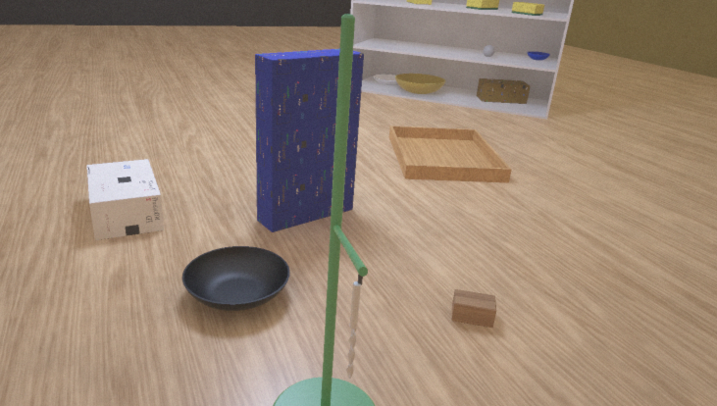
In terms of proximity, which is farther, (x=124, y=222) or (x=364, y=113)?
(x=364, y=113)

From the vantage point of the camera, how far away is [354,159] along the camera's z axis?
3.427 ft

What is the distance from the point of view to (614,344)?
76.1 centimetres

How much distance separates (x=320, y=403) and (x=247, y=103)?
1.369 m

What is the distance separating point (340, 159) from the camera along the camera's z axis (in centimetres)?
45.3

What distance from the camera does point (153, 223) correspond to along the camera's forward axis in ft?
3.098

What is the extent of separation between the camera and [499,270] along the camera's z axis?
92.1 centimetres

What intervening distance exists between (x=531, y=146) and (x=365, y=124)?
1.647ft

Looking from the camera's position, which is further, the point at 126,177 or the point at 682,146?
the point at 682,146

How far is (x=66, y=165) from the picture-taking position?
3.947ft

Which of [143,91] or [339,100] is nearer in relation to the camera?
[339,100]

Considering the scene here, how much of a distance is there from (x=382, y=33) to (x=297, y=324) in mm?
1732

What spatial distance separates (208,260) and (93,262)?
0.643 feet

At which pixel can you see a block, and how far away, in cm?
[474, 308], 76.4 cm

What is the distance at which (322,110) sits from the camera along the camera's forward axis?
0.948 meters

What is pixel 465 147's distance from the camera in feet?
4.947

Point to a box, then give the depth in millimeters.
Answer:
(301, 135), 941 millimeters

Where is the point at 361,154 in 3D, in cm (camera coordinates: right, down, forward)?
(0.7, -13.0, 140.7)

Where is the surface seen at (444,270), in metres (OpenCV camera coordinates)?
(0.147, 0.114, 0.907)
